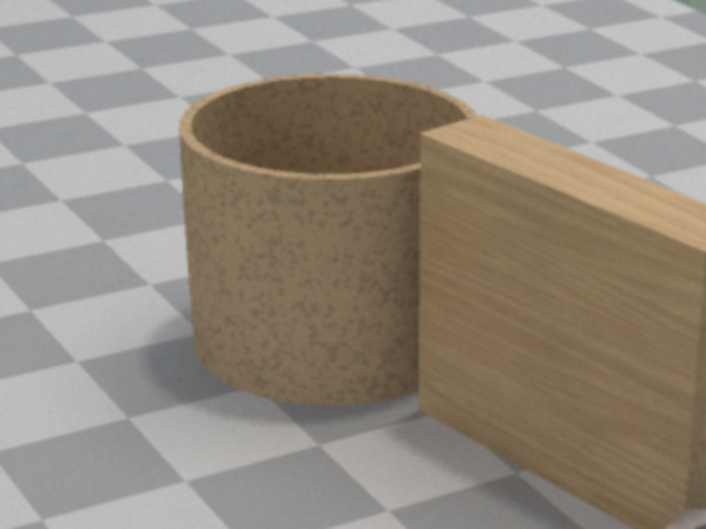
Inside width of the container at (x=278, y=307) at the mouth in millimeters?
95 mm

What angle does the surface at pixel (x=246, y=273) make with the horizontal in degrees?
89 degrees

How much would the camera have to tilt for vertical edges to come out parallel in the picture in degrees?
24 degrees

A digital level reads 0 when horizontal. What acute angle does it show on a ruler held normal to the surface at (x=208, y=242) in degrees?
1 degree

